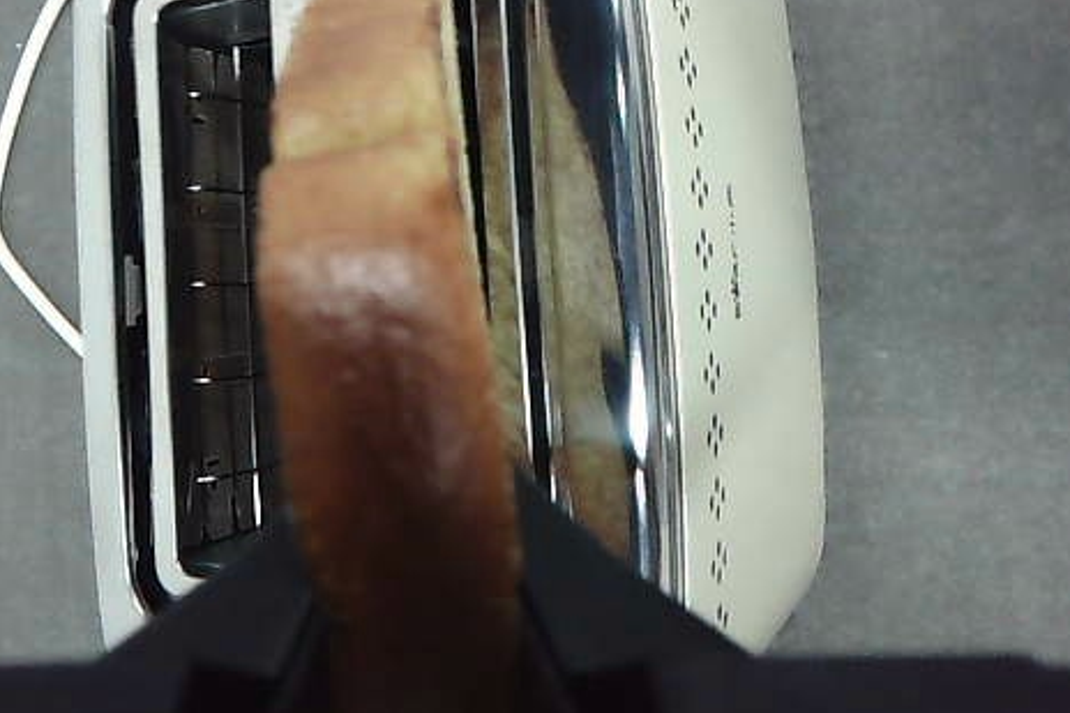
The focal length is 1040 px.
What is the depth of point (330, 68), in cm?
9.3
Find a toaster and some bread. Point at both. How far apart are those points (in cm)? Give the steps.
Toaster: pixel (626, 61), depth ≈ 20.1 cm
Bread: pixel (370, 280), depth ≈ 7.7 cm
Gap across the image ≈ 5.8 cm
Depth gap = 20.1 − 7.7 = 12.4 cm
Straight-line distance = √(gap across the image² + depth gap²) = √(5.8² + 12.4²) = 13.7 cm
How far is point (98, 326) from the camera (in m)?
0.27
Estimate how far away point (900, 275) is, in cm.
34.0
